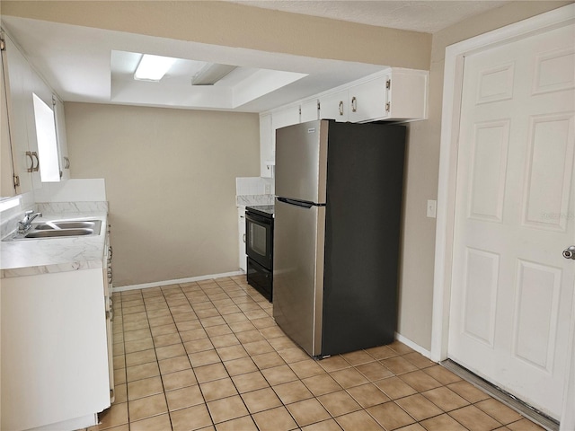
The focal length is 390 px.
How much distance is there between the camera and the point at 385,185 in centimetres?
276

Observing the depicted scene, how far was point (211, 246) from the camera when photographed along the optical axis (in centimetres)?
466

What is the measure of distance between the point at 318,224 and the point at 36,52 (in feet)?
6.30

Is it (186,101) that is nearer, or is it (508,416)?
(508,416)

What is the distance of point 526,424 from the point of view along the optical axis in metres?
2.05

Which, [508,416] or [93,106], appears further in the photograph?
[93,106]

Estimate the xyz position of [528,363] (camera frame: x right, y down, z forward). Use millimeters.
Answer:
(1343, 823, 2152)

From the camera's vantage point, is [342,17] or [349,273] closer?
[342,17]

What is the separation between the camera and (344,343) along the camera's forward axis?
9.21 feet

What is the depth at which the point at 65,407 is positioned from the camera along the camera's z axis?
2.00 meters

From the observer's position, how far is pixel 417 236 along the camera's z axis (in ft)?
9.21

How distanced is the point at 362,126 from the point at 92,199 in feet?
9.66

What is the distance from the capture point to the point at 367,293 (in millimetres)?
2828

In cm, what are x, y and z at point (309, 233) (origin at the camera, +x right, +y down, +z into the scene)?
(15, 12, 265)

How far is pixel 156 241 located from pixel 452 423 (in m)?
3.40

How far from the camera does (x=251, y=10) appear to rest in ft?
6.85

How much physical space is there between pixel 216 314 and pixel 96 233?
1340mm

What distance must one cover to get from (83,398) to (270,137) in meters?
3.19

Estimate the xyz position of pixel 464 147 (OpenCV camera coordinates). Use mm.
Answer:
(1129, -431, 2459)

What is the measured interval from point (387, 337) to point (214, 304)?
67.9 inches

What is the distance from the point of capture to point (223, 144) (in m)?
4.61

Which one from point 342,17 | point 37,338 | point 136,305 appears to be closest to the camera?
point 37,338

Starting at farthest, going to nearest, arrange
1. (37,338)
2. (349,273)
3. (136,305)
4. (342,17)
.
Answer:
1. (136,305)
2. (349,273)
3. (342,17)
4. (37,338)
